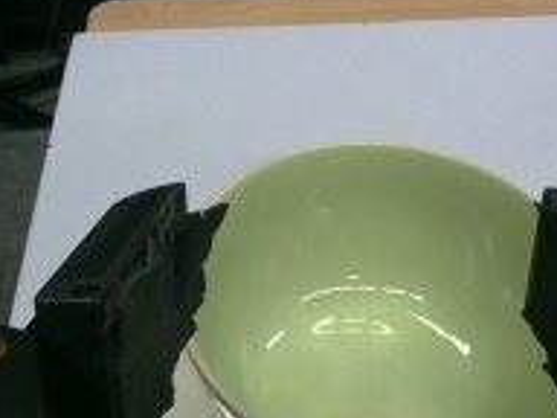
hey which is further back, the surface at x=129, y=79 or the surface at x=314, y=300 -> surface at x=129, y=79
checking depth order, the surface at x=311, y=94 or the surface at x=326, y=303 nearer the camera? -> surface at x=326, y=303
Of the green bowl @ x=387, y=312 and the surface at x=427, y=47, which is a longer way from the camera? -> surface at x=427, y=47
Tell me the distance from the camera to the surface at x=404, y=378. Give it in m. Number only. -> 0.216
What's the depth to the surface at x=471, y=271 in m? Number only. -> 0.217
